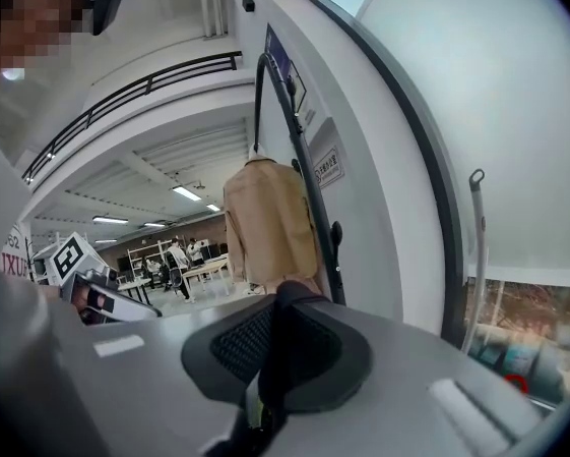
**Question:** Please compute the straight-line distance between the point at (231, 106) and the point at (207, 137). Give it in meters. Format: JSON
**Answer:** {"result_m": 1.02}

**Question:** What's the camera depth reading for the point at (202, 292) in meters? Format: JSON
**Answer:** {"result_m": 3.98}

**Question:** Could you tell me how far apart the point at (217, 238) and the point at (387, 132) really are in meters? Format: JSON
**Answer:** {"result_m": 5.61}

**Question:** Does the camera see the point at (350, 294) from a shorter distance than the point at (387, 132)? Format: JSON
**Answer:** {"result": false}

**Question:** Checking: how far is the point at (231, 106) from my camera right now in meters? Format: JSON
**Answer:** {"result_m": 1.34}

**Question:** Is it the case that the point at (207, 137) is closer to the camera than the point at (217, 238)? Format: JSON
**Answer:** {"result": true}

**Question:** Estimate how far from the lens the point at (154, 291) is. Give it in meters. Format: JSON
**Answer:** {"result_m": 4.44}

